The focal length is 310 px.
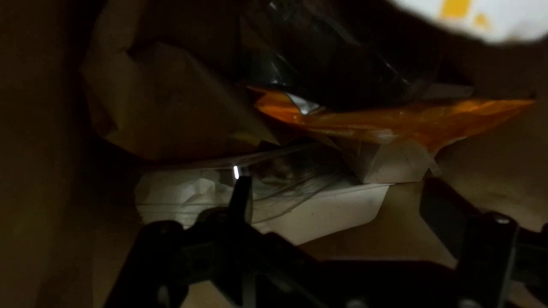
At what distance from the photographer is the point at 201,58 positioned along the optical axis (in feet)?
0.756

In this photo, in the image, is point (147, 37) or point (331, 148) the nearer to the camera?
point (147, 37)

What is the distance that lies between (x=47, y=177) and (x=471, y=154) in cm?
32.9

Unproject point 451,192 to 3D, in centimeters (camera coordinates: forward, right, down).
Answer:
(13.8, 7.8, 1.7)

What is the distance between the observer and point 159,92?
0.226 metres

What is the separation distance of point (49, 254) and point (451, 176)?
0.325 meters

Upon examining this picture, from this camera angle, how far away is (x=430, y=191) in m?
0.151

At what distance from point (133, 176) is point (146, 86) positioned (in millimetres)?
93

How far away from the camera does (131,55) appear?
0.514ft

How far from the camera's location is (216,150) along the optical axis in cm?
28.5

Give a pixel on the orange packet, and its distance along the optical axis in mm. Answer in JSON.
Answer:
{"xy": [398, 122], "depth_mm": 154}

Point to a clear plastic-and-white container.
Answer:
(330, 214)

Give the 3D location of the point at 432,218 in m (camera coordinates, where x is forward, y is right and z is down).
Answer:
(0.149, 0.075, 0.031)

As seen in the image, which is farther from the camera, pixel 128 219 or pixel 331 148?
pixel 331 148

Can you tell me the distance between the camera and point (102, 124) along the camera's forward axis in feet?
0.639

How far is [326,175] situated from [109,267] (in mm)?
184

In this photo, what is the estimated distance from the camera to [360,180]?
305 mm

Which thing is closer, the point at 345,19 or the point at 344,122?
the point at 344,122

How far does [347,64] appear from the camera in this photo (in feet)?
0.877
